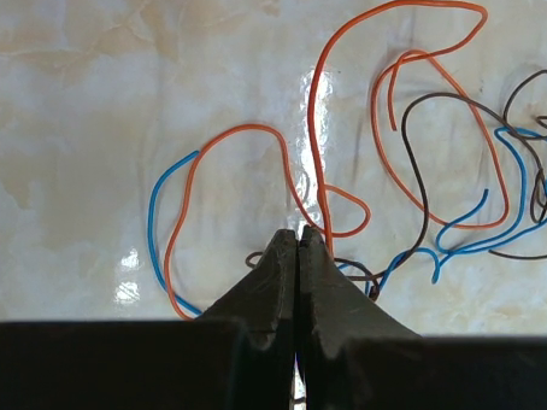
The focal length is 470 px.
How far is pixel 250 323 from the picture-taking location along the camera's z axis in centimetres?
7.7

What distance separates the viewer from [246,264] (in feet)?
0.702

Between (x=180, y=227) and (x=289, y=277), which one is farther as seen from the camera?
(x=180, y=227)

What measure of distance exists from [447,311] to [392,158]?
98 millimetres

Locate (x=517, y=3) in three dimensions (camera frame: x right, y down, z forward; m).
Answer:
(0.120, -0.099, 0.219)

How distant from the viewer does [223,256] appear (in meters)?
0.210

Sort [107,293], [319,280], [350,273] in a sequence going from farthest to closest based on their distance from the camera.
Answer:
[350,273]
[107,293]
[319,280]

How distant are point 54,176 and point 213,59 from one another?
75mm

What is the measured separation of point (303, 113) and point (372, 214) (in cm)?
6.1

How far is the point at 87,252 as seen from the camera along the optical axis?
19.2 cm

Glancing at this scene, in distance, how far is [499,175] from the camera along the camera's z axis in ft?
0.802

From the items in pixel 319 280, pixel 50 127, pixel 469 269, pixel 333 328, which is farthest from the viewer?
pixel 469 269

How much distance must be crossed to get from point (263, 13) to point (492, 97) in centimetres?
12.5

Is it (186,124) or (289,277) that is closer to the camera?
(289,277)

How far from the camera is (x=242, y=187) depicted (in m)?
0.204

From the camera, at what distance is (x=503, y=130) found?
0.237 m

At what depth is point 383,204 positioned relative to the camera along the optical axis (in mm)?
227

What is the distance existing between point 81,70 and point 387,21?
0.421 feet

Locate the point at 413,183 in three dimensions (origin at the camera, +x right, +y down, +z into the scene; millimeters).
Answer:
(69, -10, 229)

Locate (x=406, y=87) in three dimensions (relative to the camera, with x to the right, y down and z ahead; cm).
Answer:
(6.2, -5.5, 21.4)

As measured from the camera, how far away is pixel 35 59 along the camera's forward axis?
16.7 centimetres

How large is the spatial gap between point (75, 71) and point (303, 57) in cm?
8.9

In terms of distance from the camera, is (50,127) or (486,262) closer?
(50,127)
